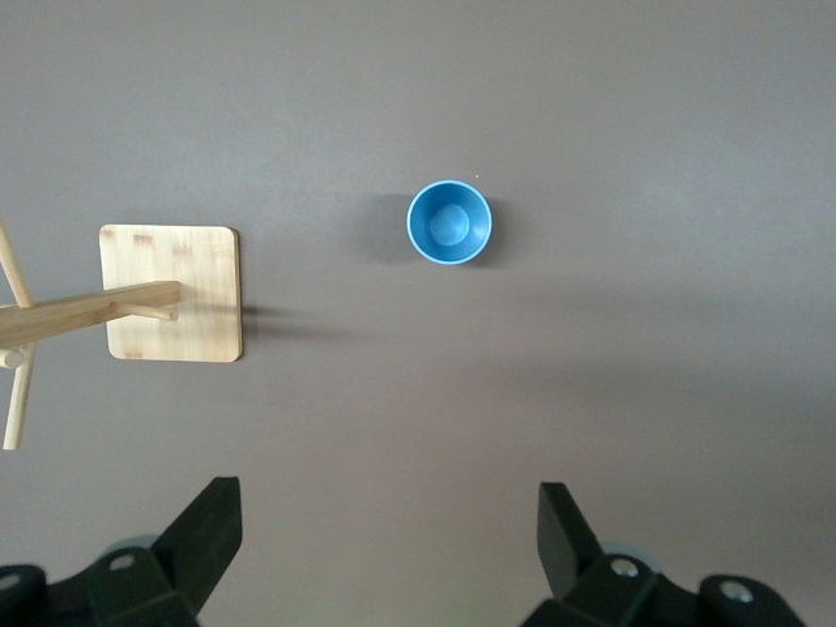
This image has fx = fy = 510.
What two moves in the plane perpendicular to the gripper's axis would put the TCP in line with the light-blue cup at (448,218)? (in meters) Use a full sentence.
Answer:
To line the gripper up with the light-blue cup at (448,218) in its own frame, it should move 0.040 m right and 0.139 m up.
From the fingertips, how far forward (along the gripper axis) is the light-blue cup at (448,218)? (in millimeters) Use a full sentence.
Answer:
The forward distance from the fingertips along the gripper's axis to the light-blue cup at (448,218) is 424 mm.
